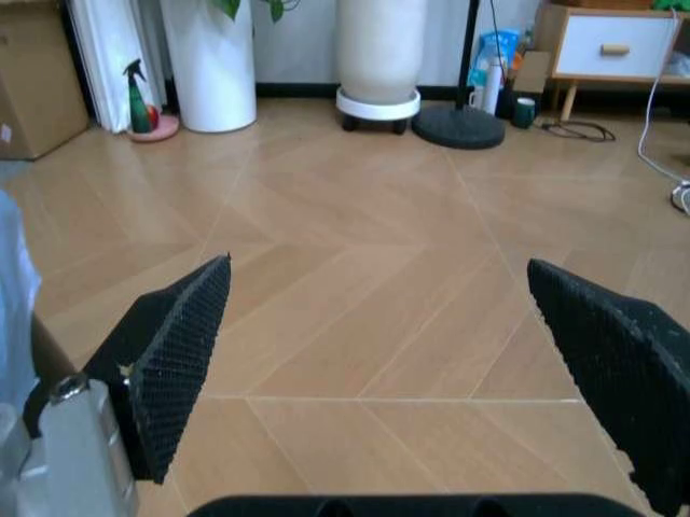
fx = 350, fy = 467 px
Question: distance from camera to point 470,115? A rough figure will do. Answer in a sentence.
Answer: From where the picture was taken, point 470,115 is about 161cm away.

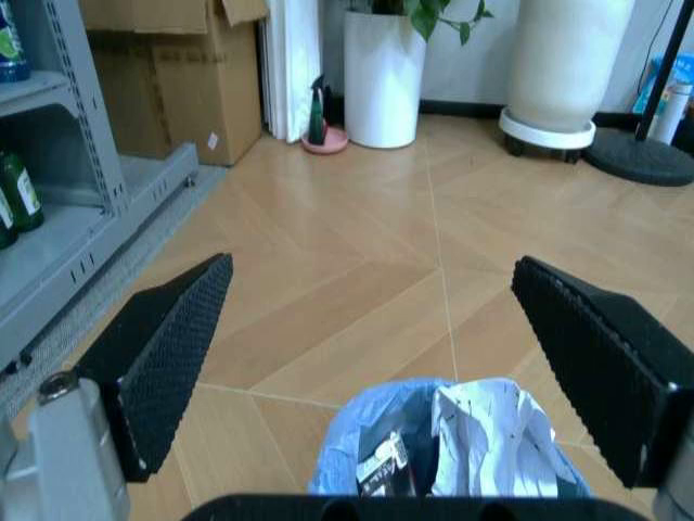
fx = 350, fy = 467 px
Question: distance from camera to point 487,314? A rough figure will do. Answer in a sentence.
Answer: From where the picture was taken, point 487,314 is about 87cm away.

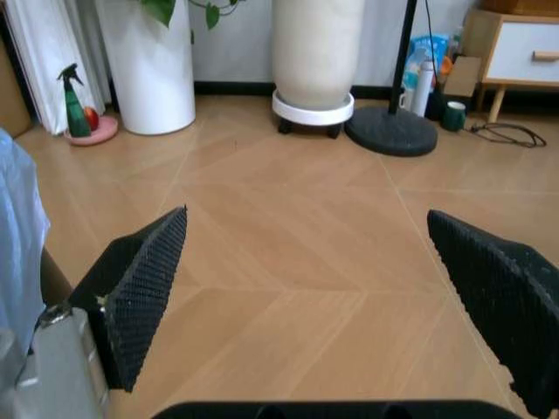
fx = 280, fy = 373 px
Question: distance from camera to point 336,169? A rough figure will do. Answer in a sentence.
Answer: From where the picture was taken, point 336,169 is about 113cm away.

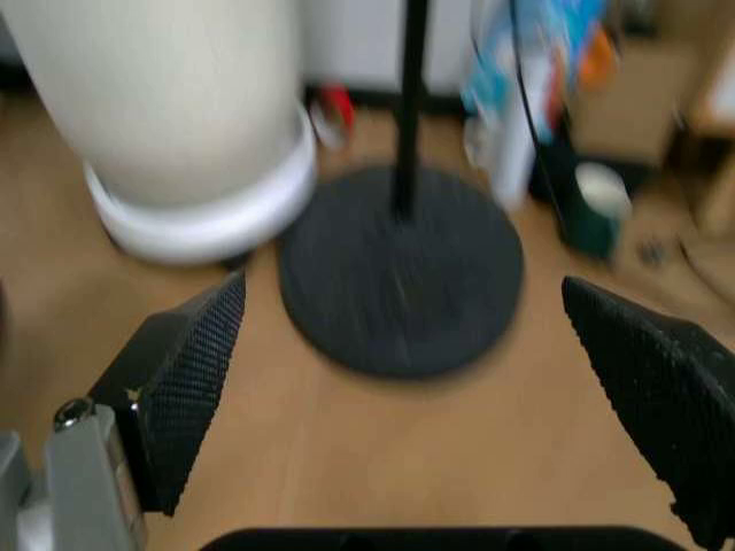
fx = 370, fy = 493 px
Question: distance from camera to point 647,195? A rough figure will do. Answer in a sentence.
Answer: From where the picture was taken, point 647,195 is about 71cm away.

